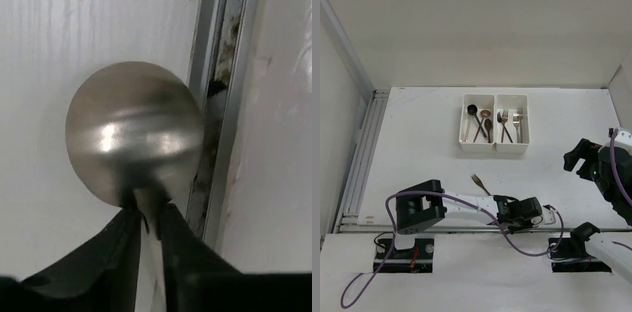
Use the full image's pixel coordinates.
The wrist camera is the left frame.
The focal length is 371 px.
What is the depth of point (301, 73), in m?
0.12
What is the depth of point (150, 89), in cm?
12.6
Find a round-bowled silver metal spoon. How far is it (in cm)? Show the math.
Pixel: (133, 138)
Opposite edges: (74, 93), (193, 175)
Size in pixels = sqrt((193 - 74)**2 + (175 - 93)**2) = 145 px
Physical size ~ 5.1 cm
Distance from the camera = focal length * physical size / size in pixels = 371 * 5.1 / 145 = 13.0 cm
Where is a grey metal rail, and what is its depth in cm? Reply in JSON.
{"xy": [237, 81], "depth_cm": 13.2}
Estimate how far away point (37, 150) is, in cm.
14.3
